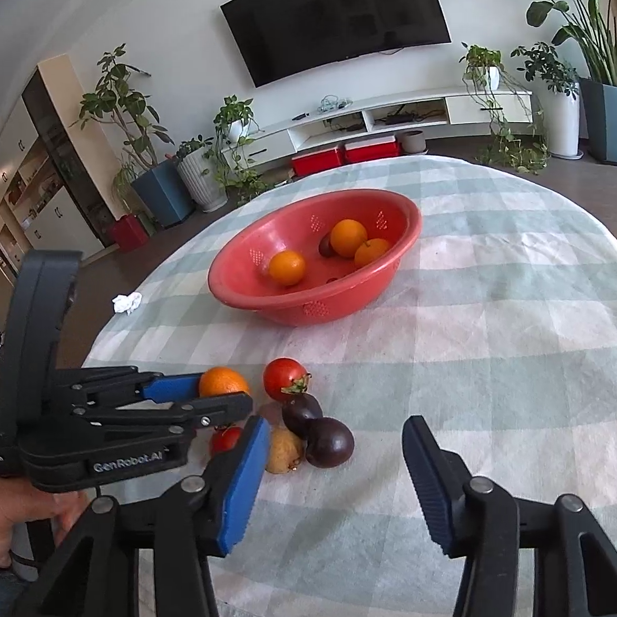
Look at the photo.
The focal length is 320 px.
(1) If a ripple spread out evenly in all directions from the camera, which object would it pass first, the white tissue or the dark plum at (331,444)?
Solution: the dark plum
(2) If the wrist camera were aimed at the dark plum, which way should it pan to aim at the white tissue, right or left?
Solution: left
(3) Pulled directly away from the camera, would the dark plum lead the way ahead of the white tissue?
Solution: no
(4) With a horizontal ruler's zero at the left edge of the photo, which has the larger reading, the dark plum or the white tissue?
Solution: the dark plum
